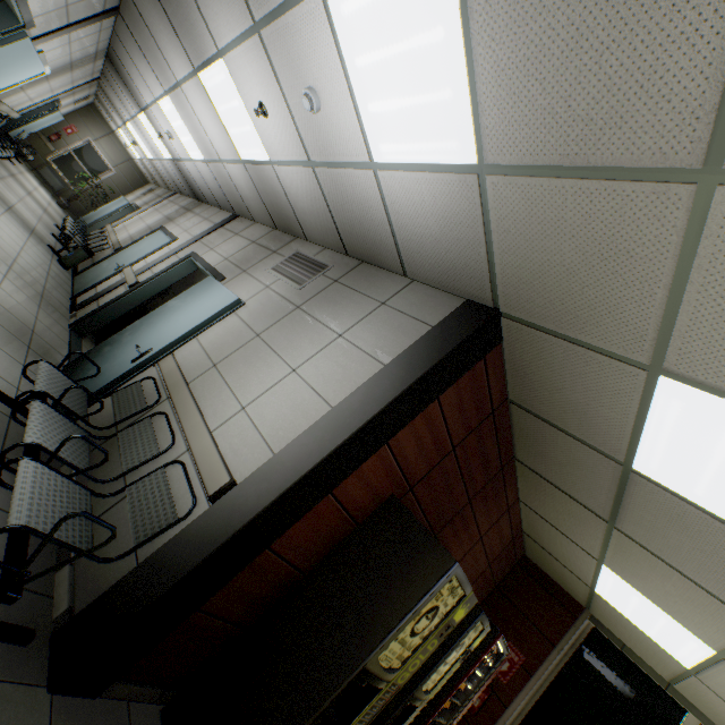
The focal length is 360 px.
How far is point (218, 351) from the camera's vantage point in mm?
3561

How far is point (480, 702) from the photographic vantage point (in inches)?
187

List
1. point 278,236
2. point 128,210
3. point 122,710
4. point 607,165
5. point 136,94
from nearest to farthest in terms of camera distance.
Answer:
point 607,165
point 122,710
point 278,236
point 136,94
point 128,210

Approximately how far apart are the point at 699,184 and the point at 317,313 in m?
2.70

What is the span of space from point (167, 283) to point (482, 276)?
535 cm

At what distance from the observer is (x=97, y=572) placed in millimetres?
2184

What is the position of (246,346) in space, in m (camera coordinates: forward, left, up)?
(3.46, 1.11, 0.16)

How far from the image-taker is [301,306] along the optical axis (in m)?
3.64

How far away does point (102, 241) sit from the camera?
30.2ft

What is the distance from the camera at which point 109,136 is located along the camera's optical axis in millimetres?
14273

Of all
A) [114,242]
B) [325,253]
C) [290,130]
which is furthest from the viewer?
[114,242]

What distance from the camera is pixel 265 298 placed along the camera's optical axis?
159 inches

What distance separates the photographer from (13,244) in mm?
5902

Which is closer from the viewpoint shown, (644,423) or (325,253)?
(644,423)

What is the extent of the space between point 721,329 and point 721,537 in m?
1.61

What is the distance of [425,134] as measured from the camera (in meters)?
2.13

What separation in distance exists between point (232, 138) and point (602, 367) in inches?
192

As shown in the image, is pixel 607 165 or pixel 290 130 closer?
pixel 607 165

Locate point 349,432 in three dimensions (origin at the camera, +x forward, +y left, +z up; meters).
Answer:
(2.26, 0.08, -0.43)

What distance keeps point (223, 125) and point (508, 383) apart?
4.63 m

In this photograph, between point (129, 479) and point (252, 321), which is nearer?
point (129, 479)

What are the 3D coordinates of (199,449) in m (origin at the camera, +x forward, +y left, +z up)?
(2.58, 1.16, -0.62)

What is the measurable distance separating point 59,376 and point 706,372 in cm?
429
